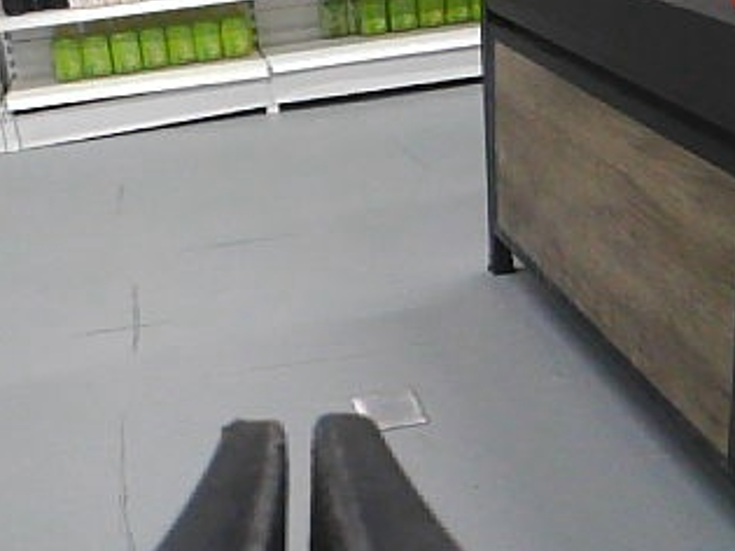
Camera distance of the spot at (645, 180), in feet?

I'd estimate 5.6 feet.

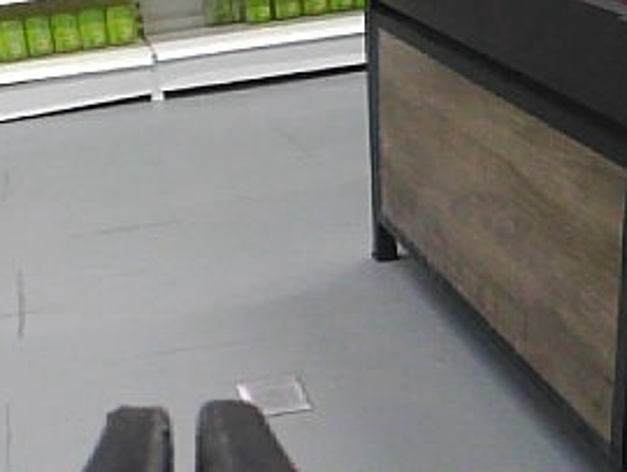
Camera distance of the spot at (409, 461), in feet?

I'd estimate 6.1 feet.

